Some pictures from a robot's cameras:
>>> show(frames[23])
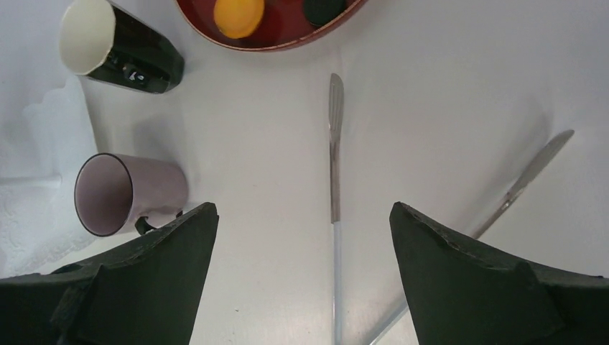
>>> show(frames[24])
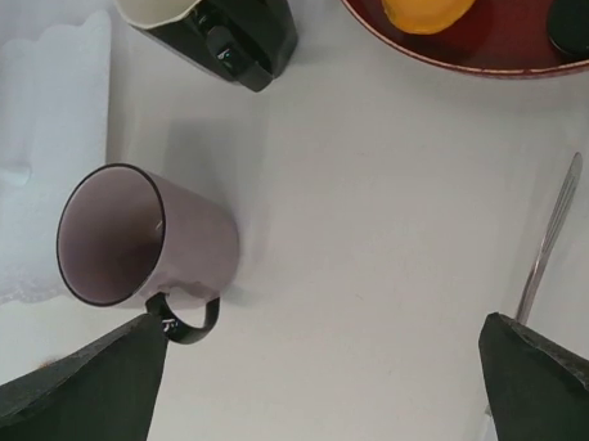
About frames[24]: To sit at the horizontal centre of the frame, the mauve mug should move right.
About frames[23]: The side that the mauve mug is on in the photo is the left.
